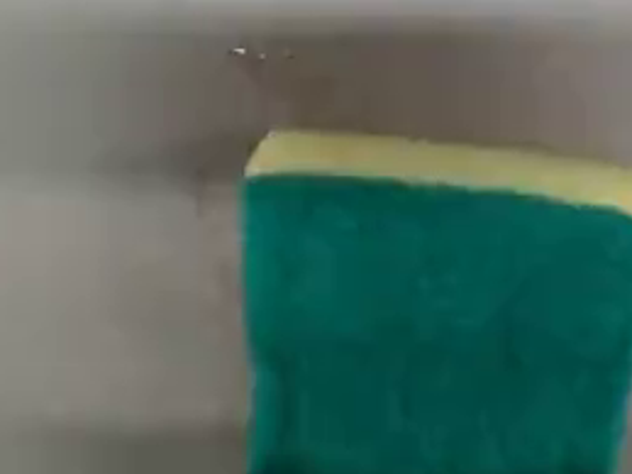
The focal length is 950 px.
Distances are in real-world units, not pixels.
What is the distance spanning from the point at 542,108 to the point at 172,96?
2.58 inches

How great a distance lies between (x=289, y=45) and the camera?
0.167m

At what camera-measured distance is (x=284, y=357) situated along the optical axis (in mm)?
151

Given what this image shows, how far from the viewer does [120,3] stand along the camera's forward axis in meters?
0.168

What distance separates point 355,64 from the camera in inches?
6.54

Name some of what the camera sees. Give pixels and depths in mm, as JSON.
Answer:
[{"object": "green-and-yellow rectangular sponge", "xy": [445, 438], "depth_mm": 152}]

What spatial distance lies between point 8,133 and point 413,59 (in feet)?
0.239

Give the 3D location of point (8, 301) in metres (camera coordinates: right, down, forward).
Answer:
(-0.056, 0.012, 0.188)

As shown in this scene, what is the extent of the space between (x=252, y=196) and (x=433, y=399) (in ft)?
0.140

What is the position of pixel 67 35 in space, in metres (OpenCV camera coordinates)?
(-0.042, -0.035, 0.171)

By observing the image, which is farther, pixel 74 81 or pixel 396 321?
pixel 74 81

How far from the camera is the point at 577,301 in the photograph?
0.142m

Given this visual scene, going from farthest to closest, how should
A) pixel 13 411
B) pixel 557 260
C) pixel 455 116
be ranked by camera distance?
1. pixel 13 411
2. pixel 455 116
3. pixel 557 260

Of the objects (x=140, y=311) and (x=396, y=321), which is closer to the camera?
(x=396, y=321)

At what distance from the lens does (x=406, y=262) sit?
143mm

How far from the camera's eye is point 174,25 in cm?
16.8

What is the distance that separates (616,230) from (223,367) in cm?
8.4

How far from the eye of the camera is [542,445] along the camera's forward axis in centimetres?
15.1
